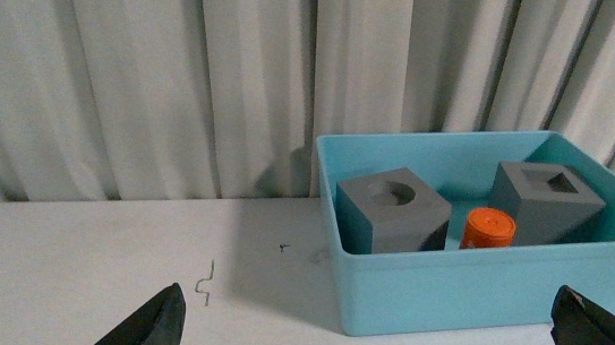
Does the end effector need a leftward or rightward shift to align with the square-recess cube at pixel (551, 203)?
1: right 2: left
1
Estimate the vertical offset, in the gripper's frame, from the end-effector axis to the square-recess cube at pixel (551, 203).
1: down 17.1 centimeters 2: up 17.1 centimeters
1
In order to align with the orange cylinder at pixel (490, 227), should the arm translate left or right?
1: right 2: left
1
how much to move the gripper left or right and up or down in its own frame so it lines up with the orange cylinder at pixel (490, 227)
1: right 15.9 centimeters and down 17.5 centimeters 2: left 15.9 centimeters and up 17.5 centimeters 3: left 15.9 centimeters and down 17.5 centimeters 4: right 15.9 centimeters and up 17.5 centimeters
1
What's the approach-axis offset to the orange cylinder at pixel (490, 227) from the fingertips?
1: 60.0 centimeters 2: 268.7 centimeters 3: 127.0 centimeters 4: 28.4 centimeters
4
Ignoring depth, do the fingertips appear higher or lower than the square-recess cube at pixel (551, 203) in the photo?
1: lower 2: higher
1
